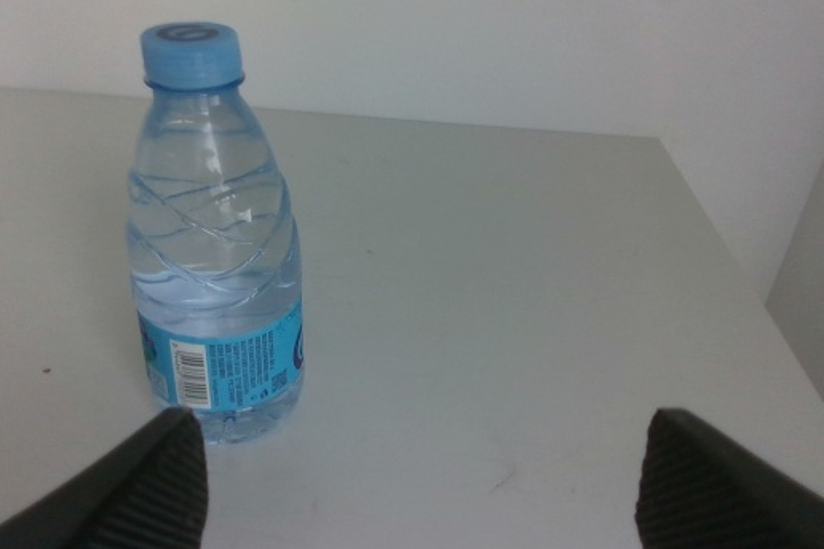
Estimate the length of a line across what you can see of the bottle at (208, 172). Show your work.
Real size ≈ 16.2 cm
Edge pixels: (198, 23), (226, 440)
Size in pixels = √((226 - 198)² + (440 - 23)²) = 418 px
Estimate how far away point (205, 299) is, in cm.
26.1
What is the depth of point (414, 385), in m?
0.335
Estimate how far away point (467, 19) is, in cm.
56.9
